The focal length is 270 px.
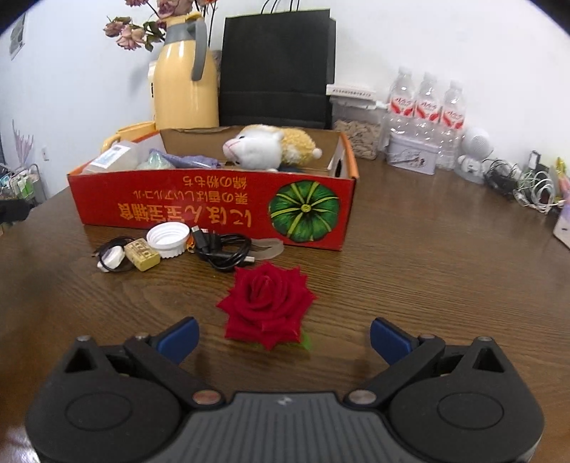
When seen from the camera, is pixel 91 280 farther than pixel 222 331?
Yes

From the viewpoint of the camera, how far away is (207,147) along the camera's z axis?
1.365ft

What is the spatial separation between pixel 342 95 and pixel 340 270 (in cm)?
38.0

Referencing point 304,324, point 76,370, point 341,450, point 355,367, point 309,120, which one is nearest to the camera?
point 341,450

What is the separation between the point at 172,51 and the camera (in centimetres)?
36.1

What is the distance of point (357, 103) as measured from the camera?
1.416 feet

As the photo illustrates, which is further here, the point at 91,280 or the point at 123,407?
the point at 91,280

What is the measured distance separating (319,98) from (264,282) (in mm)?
475

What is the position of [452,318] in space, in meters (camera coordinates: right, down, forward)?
(0.133, 0.049, 0.177)

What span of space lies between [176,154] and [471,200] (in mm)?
546

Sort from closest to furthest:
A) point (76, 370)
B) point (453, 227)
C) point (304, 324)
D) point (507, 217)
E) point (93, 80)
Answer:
point (76, 370)
point (304, 324)
point (453, 227)
point (507, 217)
point (93, 80)

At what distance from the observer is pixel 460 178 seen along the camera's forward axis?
0.490 meters

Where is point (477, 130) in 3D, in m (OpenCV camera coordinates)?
(0.441, -0.292, 0.439)

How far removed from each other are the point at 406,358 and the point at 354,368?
0.273 feet

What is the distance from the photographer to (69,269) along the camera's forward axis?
0.203 metres

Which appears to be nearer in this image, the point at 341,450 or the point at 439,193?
the point at 341,450

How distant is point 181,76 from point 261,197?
1.252ft

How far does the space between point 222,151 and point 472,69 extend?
0.615 meters

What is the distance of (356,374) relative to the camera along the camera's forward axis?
14.4cm

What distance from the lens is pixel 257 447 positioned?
4.1cm

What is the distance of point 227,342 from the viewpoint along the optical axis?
0.160 metres

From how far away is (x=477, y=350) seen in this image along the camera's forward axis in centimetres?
6.9

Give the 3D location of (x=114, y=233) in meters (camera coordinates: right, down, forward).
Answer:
(-0.195, -0.027, 0.254)
